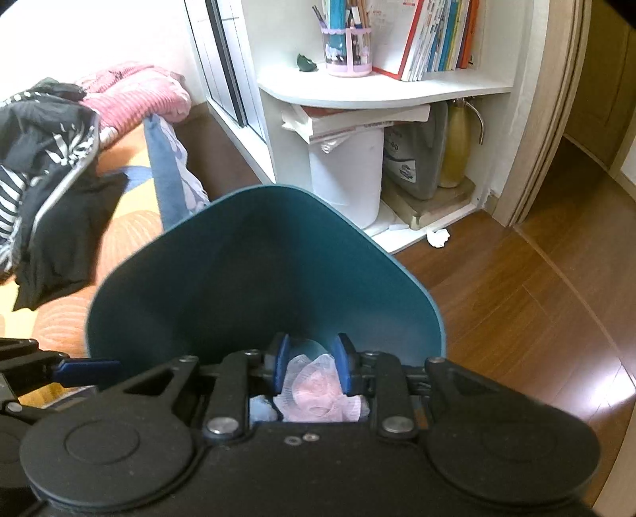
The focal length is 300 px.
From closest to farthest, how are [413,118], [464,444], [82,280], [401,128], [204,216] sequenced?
[464,444], [204,216], [82,280], [413,118], [401,128]

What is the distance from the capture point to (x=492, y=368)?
538mm

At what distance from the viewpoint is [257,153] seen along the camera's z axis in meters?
0.907

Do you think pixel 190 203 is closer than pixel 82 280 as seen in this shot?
No

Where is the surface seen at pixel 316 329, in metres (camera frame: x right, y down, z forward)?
(0.004, 0.076, 0.387)

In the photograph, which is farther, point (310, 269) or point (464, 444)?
point (310, 269)

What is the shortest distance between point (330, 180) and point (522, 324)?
58.1 cm

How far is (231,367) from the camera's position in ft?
0.278

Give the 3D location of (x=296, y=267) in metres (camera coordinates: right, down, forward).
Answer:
(-0.018, -0.005, 0.317)

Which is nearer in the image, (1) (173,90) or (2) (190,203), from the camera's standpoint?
(2) (190,203)

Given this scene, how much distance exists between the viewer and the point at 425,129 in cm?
58.3

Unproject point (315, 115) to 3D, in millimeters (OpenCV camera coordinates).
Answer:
(3, -270, 464)

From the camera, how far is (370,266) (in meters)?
0.216

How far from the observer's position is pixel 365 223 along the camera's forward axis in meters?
0.759

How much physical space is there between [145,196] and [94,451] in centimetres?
39.0

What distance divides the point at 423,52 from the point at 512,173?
1.421 feet

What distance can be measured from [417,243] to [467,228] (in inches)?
6.82

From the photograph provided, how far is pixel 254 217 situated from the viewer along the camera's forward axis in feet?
0.869

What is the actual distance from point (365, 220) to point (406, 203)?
12.1 cm

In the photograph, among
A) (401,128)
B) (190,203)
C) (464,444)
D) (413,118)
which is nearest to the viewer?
(464,444)

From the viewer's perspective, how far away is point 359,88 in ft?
1.415

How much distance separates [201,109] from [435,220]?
1.337m

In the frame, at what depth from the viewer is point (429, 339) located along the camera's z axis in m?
0.167
